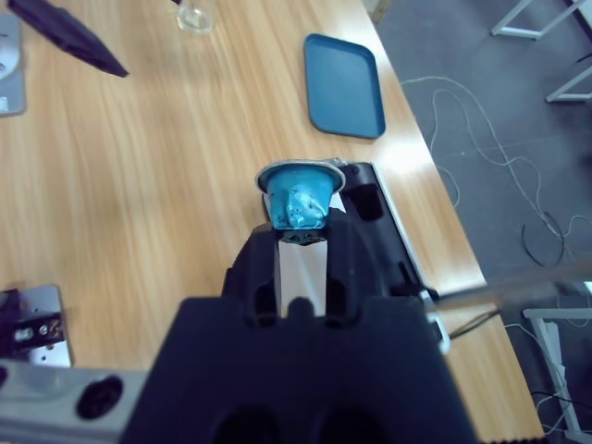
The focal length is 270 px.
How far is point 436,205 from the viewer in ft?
1.89

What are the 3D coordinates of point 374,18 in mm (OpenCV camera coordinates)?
(338, -1025, 1297)

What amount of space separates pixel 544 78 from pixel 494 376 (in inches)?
124.05

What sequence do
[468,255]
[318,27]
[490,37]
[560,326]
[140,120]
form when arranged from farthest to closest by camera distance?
1. [490,37]
2. [560,326]
3. [318,27]
4. [468,255]
5. [140,120]

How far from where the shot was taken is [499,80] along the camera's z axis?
7.138 feet

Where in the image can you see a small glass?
(195, 15)

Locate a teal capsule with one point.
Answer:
[298,196]

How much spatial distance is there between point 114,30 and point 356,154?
480mm

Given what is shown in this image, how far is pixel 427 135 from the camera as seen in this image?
173.9 centimetres

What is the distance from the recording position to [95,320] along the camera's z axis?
34.7 centimetres

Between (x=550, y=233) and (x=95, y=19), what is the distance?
99.17 inches

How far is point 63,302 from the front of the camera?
0.34 metres

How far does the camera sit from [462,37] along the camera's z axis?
218.7 cm

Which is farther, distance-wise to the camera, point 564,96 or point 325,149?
point 564,96

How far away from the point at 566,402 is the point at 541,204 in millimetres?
1254

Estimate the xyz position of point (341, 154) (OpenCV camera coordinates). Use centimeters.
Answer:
(7.6, -15.6, 53.7)

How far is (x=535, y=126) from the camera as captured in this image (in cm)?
216.0

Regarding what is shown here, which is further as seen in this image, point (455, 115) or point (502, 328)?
point (455, 115)

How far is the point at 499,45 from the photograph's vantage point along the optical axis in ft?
7.67
